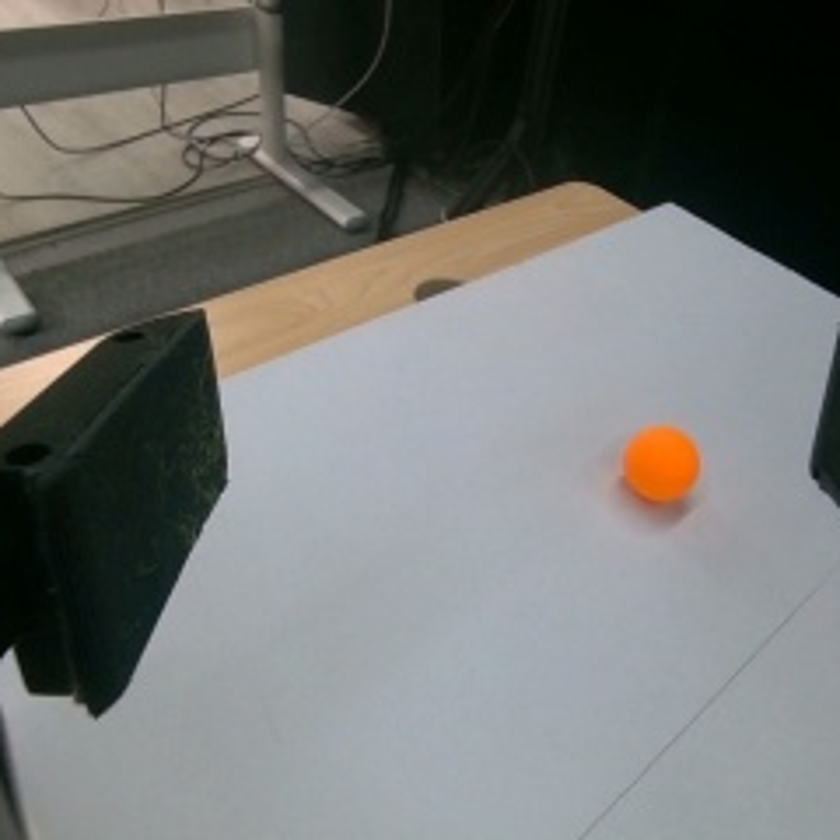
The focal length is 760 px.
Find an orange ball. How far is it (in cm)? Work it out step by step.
Position in the image: (659, 463)
Edge pixels: (661, 425), (661, 502)
Apparent size = 502 - 425 = 77 px
Physical size ≈ 4.0 cm
Depth = focal length · physical size / apparent size = 760 · 4.0 / 77 = 39.5 cm
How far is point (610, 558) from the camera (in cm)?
38.1
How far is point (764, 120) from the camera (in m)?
1.335
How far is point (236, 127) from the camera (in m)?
2.260
